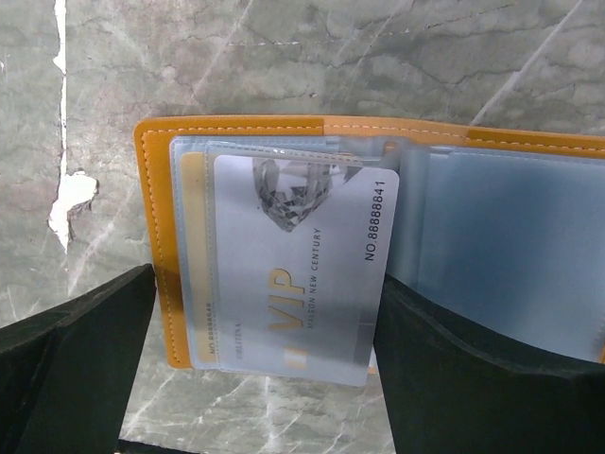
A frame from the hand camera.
Which sideways direction, as seen in the image, moves the gripper toward the silver VIP card at (300, 265)?
A: right B: left
A
Horizontal position check: is the orange card holder at (158, 218) right or left of the silver VIP card at (300, 265) in the image?
A: left B: right
A
